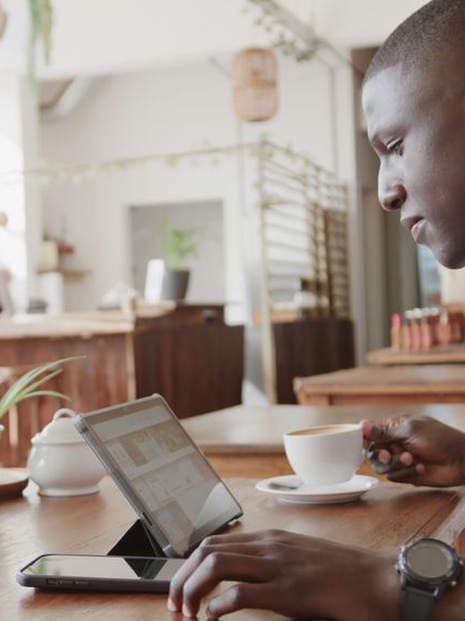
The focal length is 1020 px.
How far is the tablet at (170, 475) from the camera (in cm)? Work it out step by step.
Edge pixels: (93, 410), (192, 551)
Actual size ≈ 21.9 cm
Size in the image = √((192 − 93)² + (551 − 410)²) = 172 px
Distance = focal length × actual size / size in the image = 1020 × 21.9 / 172 = 129.9 cm
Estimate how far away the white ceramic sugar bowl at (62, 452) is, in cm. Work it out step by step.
Edge pixels: (66, 408), (66, 496)
Actual size ≈ 14.0 cm
Size in the image = 496 − 408 = 88 px
Distance = focal length × actual size / size in the image = 1020 × 14.0 / 88 = 162.3 cm
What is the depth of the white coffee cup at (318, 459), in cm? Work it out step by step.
Edge pixels: (284, 451), (364, 451)
Actual size ≈ 11.7 cm
Size in the image = 364 − 284 = 80 px
Distance = focal length × actual size / size in the image = 1020 × 11.7 / 80 = 149.2 cm
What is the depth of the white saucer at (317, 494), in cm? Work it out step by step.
Edge pixels: (255, 487), (377, 487)
Actual size ≈ 17.5 cm
Size in the image = 377 − 255 = 122 px
Distance = focal length × actual size / size in the image = 1020 × 17.5 / 122 = 146.3 cm
